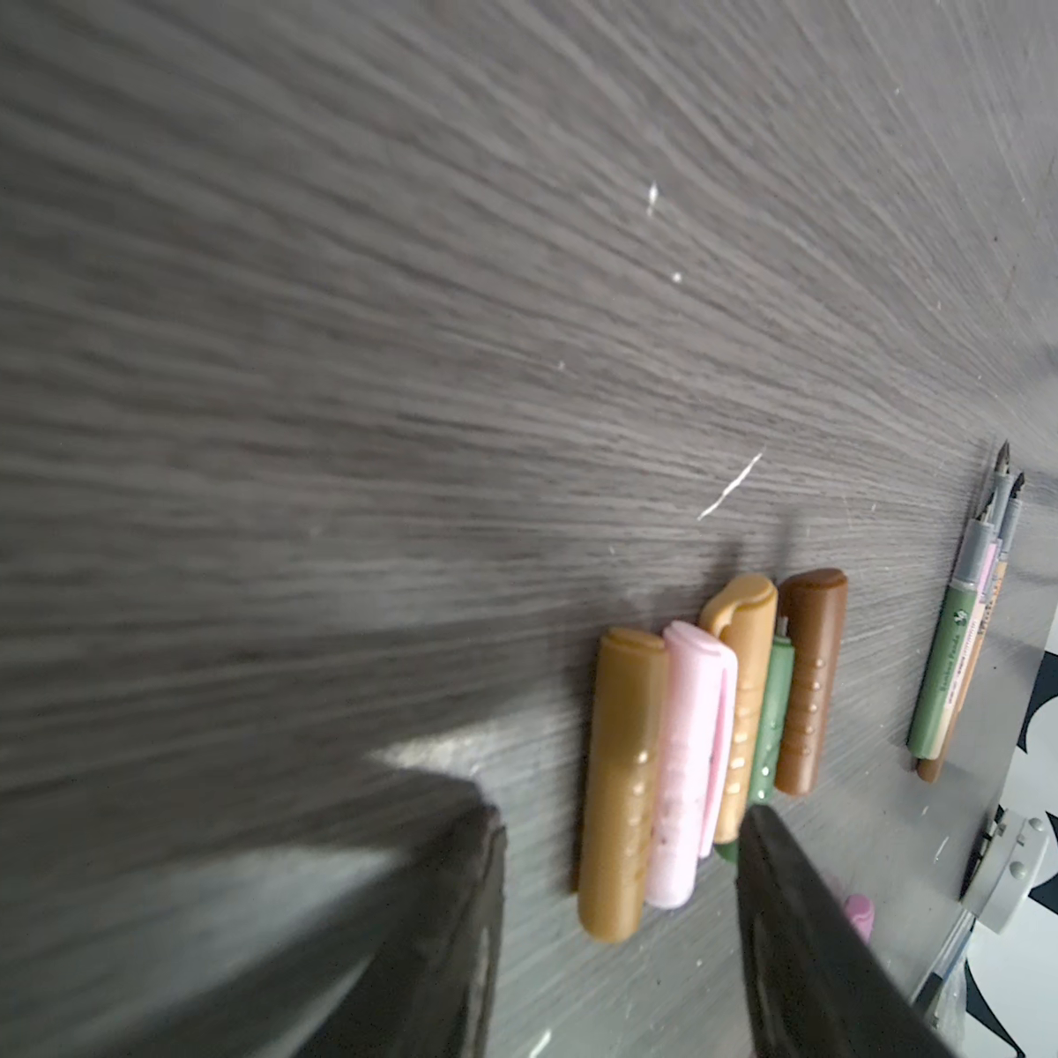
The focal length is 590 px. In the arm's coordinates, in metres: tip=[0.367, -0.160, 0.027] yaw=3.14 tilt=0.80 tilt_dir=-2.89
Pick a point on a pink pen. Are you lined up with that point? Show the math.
Pink pen: pixel (696, 721)
Spot straight below the gripper: (546, 792)
Offset right in the image ≈ 0.029 m
Offset up in the image ≈ 0.005 m
Image right, in the arm's axes = (cos(yaw), sin(yaw)) = (cos(3.14), sin(3.14)) = (-1.000, 0.002)
Image up, in the arm's axes = (-sin(yaw), cos(yaw)) = (-0.002, -1.000)
Move = offset right × image right + offset up × image up = 0.029 × (-1.000, 0.002) + 0.005 × (-0.002, -1.000) = (-0.029, -0.005) m
Goal = tip + move = (0.367, -0.160) + (-0.029, -0.005) = (0.338, -0.165) m
Distance to move = √((-0.029)² + (-0.005)²) = 0.029 m
Lined up (within 0.02 m)? 0.029 ≥ 0.02, so no
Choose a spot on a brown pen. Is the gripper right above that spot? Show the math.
Brown pen: pixel (632, 666)
Spot straight below the gripper: (546, 792)
Offset right in the image ≈ 0.011 m
Offset up in the image ≈ 0.023 m
Image right, in the arm's axes = (cos(yaw), sin(yaw)) = (cos(3.14), sin(3.14)) = (-1.000, 0.002)
Image up, in the arm's axes = (-sin(yaw), cos(yaw)) = (-0.002, -1.000)
Move = offset right × image right + offset up × image up = 0.011 × (-1.000, 0.002) + 0.023 × (-0.002, -1.000) = (-0.011, -0.023) m
Goal = tip + move = (0.367, -0.160) + (-0.011, -0.023) = (0.356, -0.183) m
Distance to move = √((-0.011)² + (-0.023)²) = 0.025 m
Lined up (within 0.02 m)? 0.025 ≥ 0.02, so no
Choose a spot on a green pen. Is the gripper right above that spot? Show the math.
Green pen: pixel (932, 714)
Spot straight below the gripper: (546, 792)
Offset right in the image ≈ 0.225 m
Offset up in the image ≈ -0.093 m, after correcting for the viewing angle (in raw pixels, the point is above the landing spot)
Image right, in the arm's axes = (cos(yaw), sin(yaw)) = (cos(3.14), sin(3.14)) = (-1.000, 0.002)
Image up, in the arm's axes = (-sin(yaw), cos(yaw)) = (-0.002, -1.000)
Move = offset right × image right + offset up × image up = 0.225 × (-1.000, 0.002) + (-0.093) × (-0.002, -1.000) = (-0.225, 0.093) m
Goal = tip + move = (0.367, -0.160) + (-0.225, 0.093) = (0.142, -0.067) m
Distance to move = √((-0.225)² + 0.093²) = 0.243 m
Lined up (within 0.02 m)? 0.243 ≥ 0.02, so no
